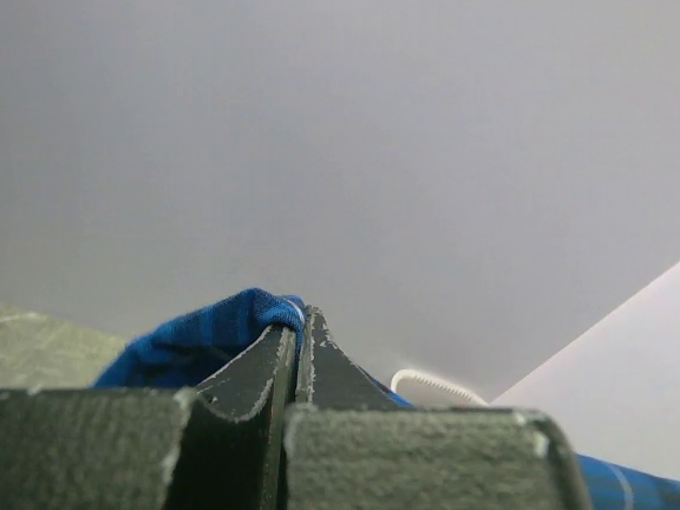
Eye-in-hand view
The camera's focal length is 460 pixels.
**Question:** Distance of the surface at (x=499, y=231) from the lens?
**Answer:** I'd estimate 80.0 cm.

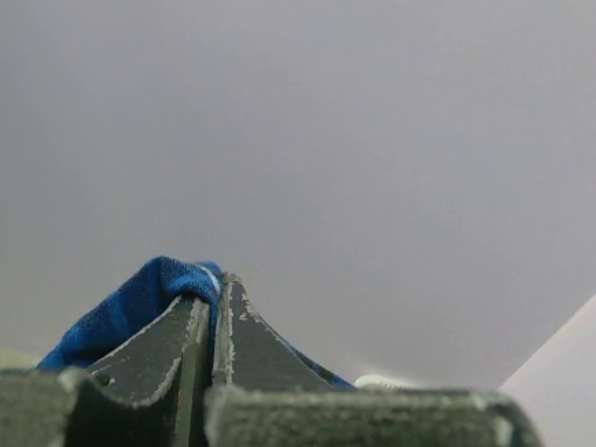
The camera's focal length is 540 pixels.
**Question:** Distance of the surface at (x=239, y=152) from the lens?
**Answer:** I'd estimate 72.8 cm.

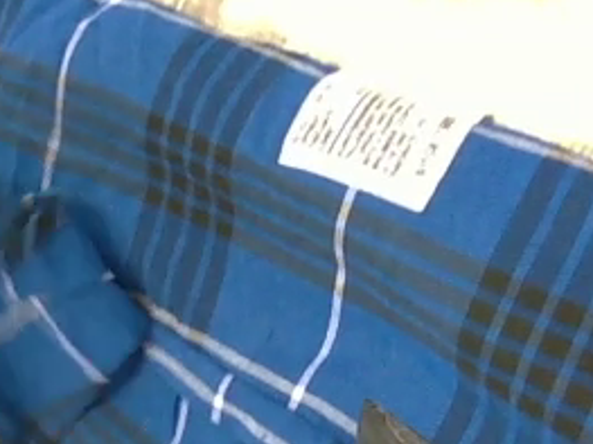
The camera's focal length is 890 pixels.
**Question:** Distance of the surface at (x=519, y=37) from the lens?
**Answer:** I'd estimate 27.5 cm.

